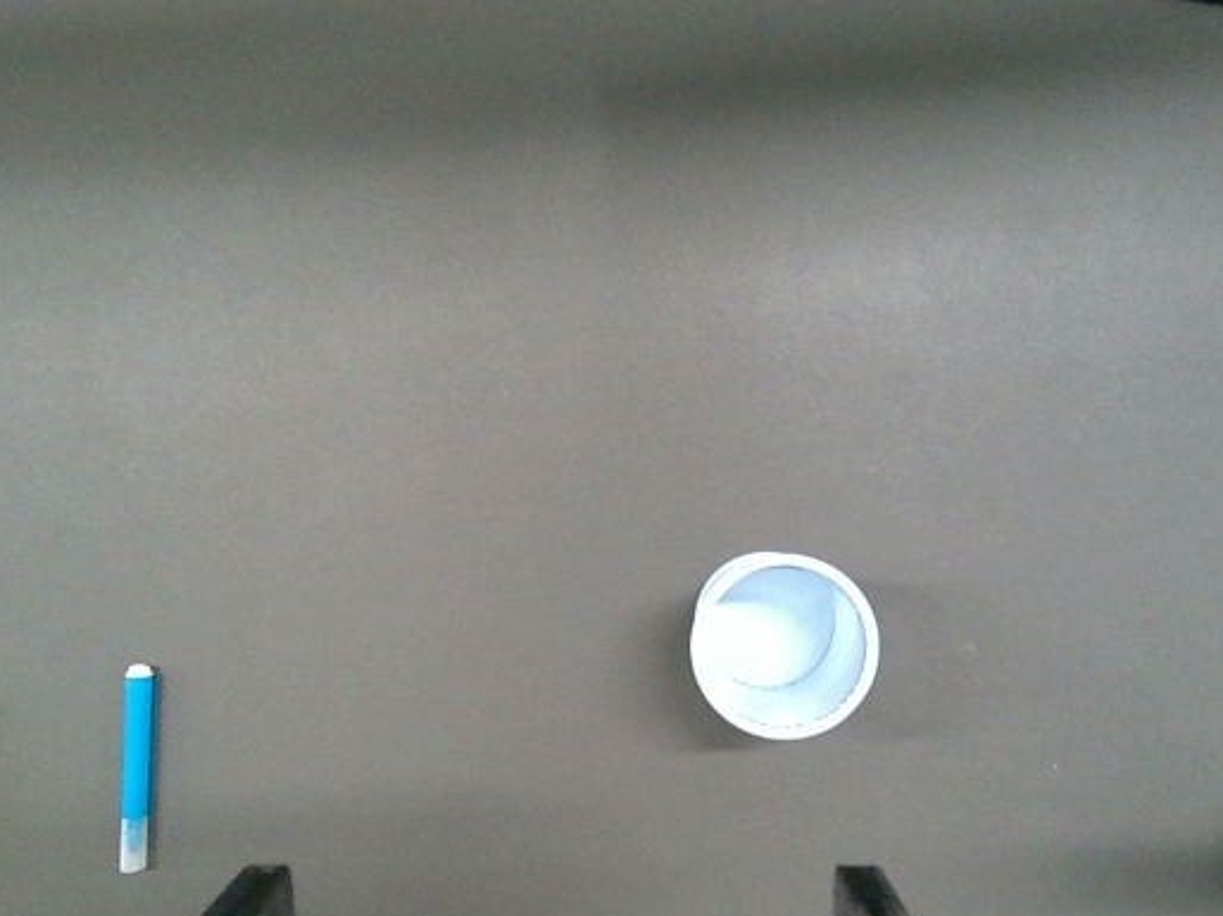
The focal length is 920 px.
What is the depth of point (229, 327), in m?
0.557
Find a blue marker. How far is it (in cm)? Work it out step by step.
Position in the image: (136, 679)
Endpoints: (134, 872), (140, 665)
Apparent span = sqrt((140 - 134)**2 + (872 - 665)**2) = 207 px
Physical span ~ 13.5 cm
Distance = focal length * physical span / apparent span = 920 * 13.5 / 207 = 60.0 cm
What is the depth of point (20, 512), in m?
0.578
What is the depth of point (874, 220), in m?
0.519
